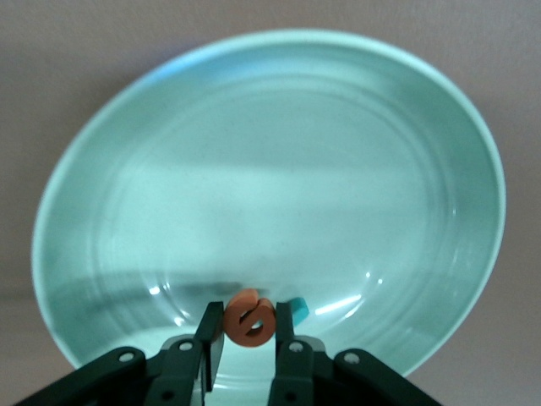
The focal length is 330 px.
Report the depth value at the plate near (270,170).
0.14 meters
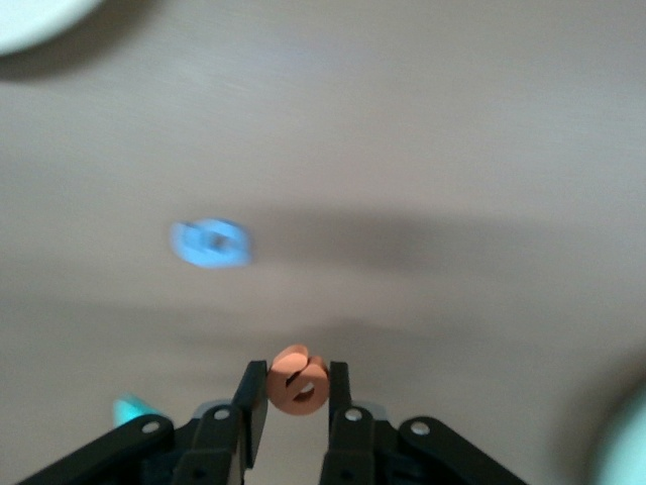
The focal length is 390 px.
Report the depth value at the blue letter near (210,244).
0.21 meters
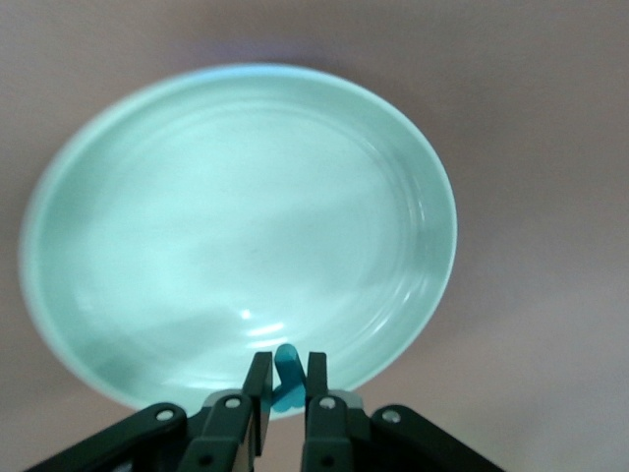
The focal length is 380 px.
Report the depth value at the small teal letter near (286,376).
0.15 meters
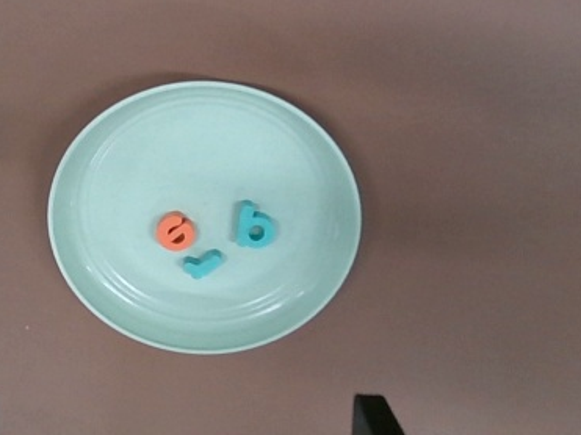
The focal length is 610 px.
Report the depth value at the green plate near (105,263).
0.41 meters
